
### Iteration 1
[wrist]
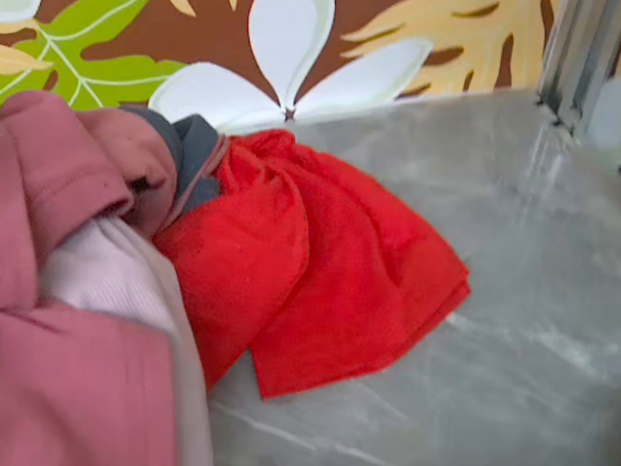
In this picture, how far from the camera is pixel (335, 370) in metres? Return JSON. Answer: {"estimate_m": 0.311}

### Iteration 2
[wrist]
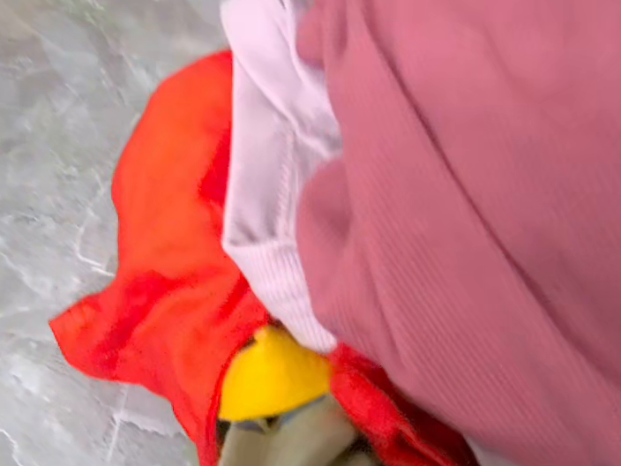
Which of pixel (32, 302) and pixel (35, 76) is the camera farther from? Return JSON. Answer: {"estimate": "pixel (35, 76)"}
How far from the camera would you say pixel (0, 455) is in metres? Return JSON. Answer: {"estimate_m": 0.284}

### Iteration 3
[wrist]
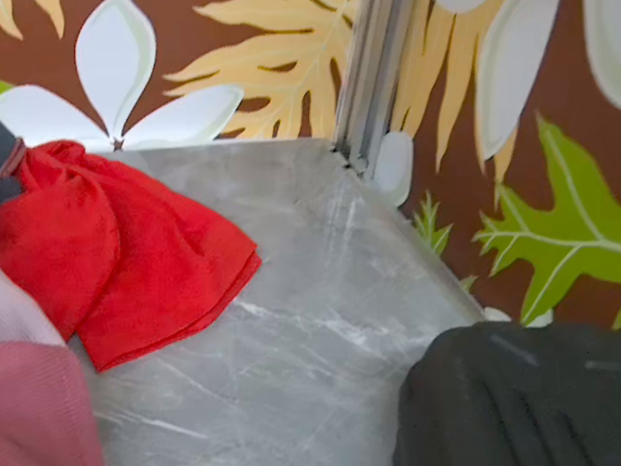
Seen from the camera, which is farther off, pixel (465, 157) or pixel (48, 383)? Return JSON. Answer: {"estimate": "pixel (465, 157)"}
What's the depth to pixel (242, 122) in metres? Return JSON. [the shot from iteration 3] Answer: {"estimate_m": 0.563}
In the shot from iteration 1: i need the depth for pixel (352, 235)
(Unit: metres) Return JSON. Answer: {"estimate_m": 0.357}
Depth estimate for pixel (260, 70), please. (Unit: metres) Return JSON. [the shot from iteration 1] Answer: {"estimate_m": 0.499}
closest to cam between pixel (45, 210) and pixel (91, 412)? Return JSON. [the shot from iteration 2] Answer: {"estimate": "pixel (91, 412)"}
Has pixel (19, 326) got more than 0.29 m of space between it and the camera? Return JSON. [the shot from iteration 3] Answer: {"estimate": false}
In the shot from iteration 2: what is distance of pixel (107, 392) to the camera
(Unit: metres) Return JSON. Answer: {"estimate_m": 0.300}
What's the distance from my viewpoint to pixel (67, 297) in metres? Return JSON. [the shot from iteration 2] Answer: {"estimate_m": 0.341}
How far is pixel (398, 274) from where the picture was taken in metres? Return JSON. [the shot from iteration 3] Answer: {"estimate_m": 0.401}
